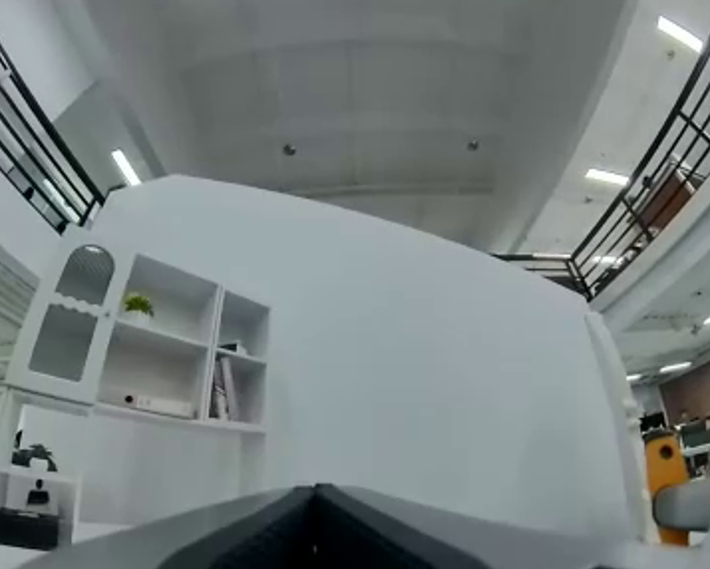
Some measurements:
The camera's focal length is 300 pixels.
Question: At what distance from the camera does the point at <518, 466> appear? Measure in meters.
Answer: 1.27 m

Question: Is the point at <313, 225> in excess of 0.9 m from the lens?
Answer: Yes

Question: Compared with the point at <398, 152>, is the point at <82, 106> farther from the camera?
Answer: No

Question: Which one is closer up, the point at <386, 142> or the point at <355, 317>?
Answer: The point at <355, 317>

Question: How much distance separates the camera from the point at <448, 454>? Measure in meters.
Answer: 1.30 m

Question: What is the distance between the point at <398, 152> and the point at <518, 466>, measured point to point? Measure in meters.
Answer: 5.28 m

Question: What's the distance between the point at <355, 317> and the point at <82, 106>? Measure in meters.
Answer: 4.64 m

